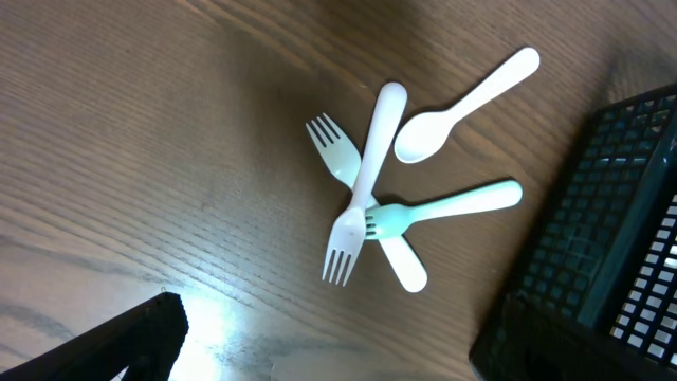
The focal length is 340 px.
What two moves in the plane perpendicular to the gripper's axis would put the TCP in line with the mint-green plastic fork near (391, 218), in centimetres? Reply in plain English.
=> Go 4.0 centimeters right and 6.4 centimeters down.
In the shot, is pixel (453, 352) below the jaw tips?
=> Yes.
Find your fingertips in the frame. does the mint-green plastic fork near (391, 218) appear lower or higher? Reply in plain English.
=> The mint-green plastic fork near (391, 218) is higher in the frame.
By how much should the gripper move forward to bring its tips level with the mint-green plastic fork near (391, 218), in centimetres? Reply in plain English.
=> 15.8 centimeters from the fingertips.
